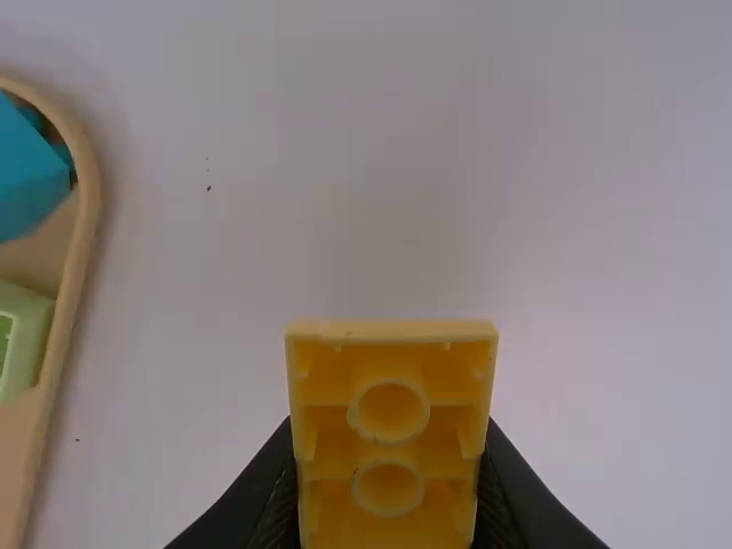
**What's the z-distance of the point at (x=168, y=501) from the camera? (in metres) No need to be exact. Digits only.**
0.17

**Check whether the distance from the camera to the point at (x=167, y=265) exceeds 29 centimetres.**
no

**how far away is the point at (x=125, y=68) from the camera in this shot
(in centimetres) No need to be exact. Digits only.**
15

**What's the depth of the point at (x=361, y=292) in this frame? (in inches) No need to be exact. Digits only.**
6

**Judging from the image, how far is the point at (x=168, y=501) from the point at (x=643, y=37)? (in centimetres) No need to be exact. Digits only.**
23

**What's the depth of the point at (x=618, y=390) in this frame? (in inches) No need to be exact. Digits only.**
6

